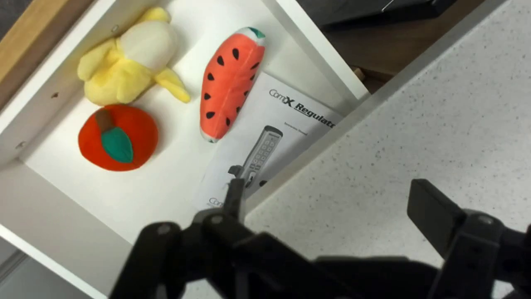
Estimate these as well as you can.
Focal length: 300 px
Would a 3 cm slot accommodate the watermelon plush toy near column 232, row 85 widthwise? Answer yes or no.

no

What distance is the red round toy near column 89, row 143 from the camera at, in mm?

326 mm

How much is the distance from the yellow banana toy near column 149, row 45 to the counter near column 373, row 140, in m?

0.237 m

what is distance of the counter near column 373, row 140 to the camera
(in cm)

23.7 cm

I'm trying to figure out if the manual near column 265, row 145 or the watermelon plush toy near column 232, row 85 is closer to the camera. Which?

the watermelon plush toy

